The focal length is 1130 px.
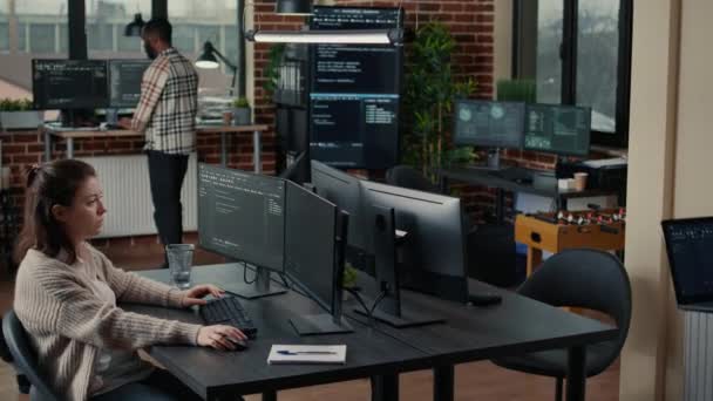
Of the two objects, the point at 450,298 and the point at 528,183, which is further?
the point at 528,183

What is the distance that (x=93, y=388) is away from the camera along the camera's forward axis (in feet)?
10.3

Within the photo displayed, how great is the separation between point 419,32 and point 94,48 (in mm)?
2320

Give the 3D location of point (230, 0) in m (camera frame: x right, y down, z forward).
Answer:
(-0.94, -1.49, 8.41)

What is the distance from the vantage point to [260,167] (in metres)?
8.23

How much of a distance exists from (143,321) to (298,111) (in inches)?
190

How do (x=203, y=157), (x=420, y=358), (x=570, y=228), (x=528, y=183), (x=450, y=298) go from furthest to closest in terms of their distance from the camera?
(x=203, y=157) → (x=528, y=183) → (x=570, y=228) → (x=450, y=298) → (x=420, y=358)

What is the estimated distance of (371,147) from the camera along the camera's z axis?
7.70m

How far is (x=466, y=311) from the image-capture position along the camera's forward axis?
3545 millimetres

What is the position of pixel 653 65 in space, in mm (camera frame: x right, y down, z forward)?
(1061, -483, 4031)

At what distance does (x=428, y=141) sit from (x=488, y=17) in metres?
1.03

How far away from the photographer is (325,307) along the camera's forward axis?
322 cm

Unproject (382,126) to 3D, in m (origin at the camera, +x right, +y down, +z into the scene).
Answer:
(0.18, -0.50, 7.65)

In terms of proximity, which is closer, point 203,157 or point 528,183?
point 528,183

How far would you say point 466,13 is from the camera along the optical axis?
808 cm

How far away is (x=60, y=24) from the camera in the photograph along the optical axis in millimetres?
7922

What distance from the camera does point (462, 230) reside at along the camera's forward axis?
3395 millimetres

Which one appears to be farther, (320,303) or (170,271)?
(170,271)

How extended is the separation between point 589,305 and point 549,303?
165 millimetres

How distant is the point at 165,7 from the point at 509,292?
503 centimetres

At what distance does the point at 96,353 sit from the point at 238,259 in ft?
2.72

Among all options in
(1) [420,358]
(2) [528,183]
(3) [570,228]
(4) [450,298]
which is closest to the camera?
(1) [420,358]

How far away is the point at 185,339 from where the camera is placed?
122 inches
